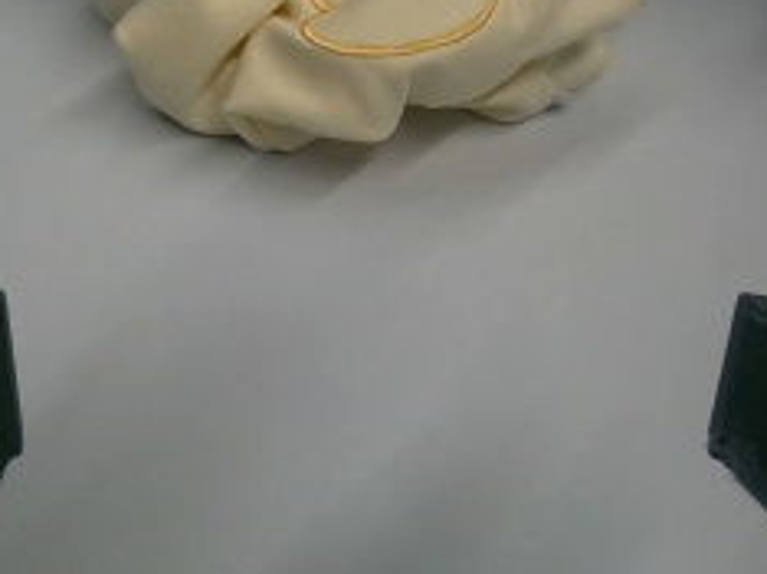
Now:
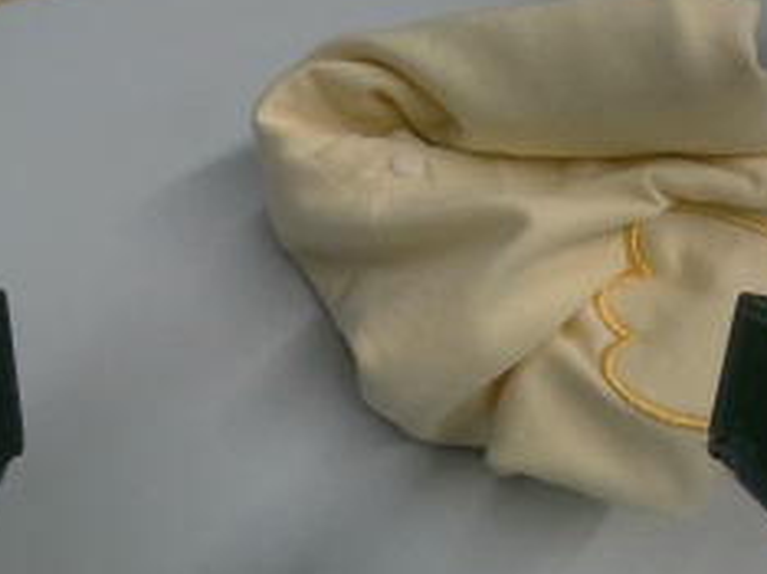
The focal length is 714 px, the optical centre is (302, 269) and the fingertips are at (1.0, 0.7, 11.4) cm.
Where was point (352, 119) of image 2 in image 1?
out of view
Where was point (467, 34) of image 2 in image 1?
out of view
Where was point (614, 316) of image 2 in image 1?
[323, 0]
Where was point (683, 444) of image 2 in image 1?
[354, 68]
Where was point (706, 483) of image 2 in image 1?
[378, 102]
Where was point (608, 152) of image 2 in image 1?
out of view
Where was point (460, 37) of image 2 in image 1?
out of view
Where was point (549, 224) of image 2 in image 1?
out of view
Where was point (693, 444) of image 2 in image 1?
[362, 68]
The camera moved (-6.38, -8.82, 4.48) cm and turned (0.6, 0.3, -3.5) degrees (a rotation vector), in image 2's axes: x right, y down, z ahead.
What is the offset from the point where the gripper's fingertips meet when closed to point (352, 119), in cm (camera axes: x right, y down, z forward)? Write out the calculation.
Same point in image 1: out of view, so can't triangulate
Estimated depth ≈ 19.8 cm
Right of the camera = (x - centre x) · depth / focal length = (352 - 302) · 19.8 / 714 = 1.4 cm
Down from the camera = (y - centre y) · depth / focal length = (119 - 269) · 19.8 / 714 = -4.2 cm
Offset = (right, down, depth) - fingertips = (1.4, -4.2, 19.8) - (1.0, 0.7, 11.4) = (0.4, -4.9, 8.4) cm
If I closed now, would that point be between the fingertips? no
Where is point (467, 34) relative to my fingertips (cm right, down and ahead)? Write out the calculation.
Same point in image 1: out of view, so can't triangulate
Estimated depth ≈ 17.5 cm
Right of the camera = (x - centre x) · depth / focal length = (467 - 302) · 17.5 / 714 = 4.0 cm
Down from the camera = (y - centre y) · depth / focal length = (34 - 269) · 17.5 / 714 = -5.8 cm
Offset = (right, down, depth) - fingertips = (4.0, -5.8, 17.5) - (1.0, 0.7, 11.4) = (3.0, -6.5, 6.1) cm
If I closed now, would that point be between the fingertips? no
